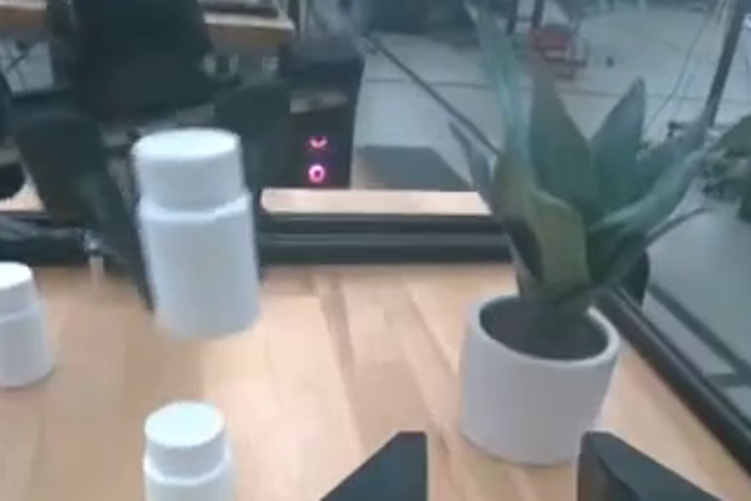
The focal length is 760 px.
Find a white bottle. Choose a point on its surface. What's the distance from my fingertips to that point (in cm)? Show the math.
Where the fingertips would meet: pixel (511, 479), depth: about 10.9 cm
White bottle: pixel (188, 160), depth: about 25.0 cm
Ahead = object depth - fingertip depth = 25.0 - 10.9 = 14.1 cm
Right of the fingertips: about -9.3 cm
Down from the fingertips: about -8.1 cm
Total distance = sqrt(ahead^2 + right^2 + down^2) = sqrt(14.1^2 + (-9.3)^2 + (-8.1)^2) = 18.7 cm
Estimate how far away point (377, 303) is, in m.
0.63
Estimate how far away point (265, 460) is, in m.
0.44
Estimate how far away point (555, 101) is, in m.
0.38
